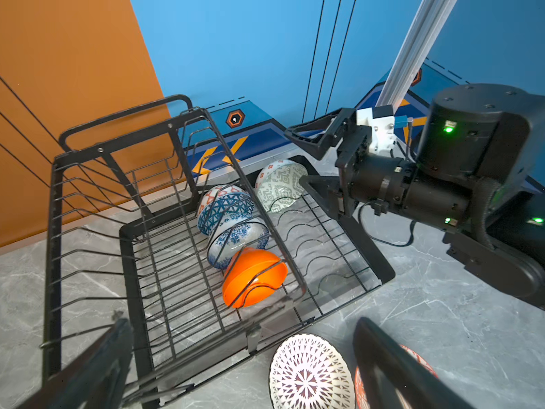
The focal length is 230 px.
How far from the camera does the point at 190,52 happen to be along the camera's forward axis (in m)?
0.372

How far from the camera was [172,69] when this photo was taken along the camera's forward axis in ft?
1.237

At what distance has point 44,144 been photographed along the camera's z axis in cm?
35.6

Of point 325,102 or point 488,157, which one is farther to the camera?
point 325,102

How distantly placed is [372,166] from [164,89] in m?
0.366

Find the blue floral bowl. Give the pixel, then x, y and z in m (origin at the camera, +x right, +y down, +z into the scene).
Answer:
[236,241], at (-0.065, 0.058, 0.386)

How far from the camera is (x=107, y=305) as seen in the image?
0.396m

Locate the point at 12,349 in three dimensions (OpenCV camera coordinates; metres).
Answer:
(-0.452, 0.237, 0.346)

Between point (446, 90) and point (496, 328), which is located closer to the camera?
point (446, 90)

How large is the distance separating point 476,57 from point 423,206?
0.468 metres

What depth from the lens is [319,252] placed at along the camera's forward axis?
0.461 m

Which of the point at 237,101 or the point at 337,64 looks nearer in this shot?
the point at 237,101

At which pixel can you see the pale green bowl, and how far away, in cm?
(278, 186), 46.5 cm

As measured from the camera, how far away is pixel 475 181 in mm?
209

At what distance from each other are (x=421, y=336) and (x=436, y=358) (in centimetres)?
3.1

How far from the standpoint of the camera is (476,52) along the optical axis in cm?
51.5

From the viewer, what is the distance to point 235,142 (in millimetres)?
566

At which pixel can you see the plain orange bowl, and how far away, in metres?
[253,278], 0.359 metres

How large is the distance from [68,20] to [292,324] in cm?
53.5

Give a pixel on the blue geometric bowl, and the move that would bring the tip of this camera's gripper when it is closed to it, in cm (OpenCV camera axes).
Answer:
[226,208], offset (-7.0, -4.3, 29.2)

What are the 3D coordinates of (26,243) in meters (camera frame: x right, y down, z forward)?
(-0.547, 0.081, 0.444)
